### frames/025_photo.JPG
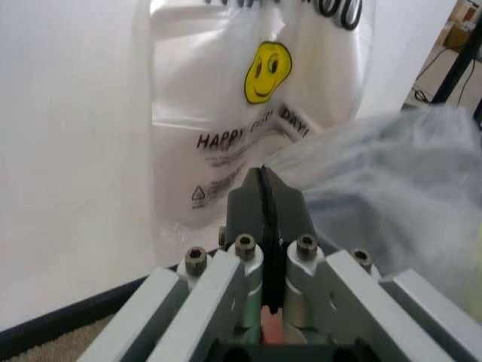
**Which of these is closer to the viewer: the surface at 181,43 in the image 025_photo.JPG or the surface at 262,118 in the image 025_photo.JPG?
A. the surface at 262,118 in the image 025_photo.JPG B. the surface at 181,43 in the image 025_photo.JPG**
B

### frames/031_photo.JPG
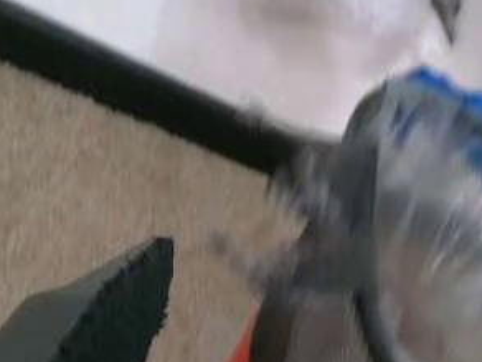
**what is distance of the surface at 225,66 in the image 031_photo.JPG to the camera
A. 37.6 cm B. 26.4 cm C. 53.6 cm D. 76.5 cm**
C

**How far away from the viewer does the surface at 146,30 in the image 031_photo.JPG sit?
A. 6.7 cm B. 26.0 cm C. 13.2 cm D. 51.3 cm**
D

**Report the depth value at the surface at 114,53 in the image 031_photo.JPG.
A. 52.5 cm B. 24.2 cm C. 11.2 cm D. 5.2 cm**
A

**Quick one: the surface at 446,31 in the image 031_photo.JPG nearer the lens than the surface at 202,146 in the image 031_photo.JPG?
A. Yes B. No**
A

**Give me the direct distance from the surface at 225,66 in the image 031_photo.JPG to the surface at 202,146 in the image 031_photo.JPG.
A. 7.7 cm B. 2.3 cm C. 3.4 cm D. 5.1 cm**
A

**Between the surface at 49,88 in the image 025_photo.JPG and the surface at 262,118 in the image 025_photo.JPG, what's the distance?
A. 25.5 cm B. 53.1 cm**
A

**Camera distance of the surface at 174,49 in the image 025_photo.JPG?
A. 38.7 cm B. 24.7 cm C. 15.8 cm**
B

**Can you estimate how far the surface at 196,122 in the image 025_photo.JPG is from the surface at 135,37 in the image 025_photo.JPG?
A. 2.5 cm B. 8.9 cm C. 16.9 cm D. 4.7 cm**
B

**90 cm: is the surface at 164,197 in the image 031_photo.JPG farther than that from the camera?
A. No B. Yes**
A

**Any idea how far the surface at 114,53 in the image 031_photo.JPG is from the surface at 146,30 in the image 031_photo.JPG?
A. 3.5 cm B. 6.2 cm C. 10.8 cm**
A

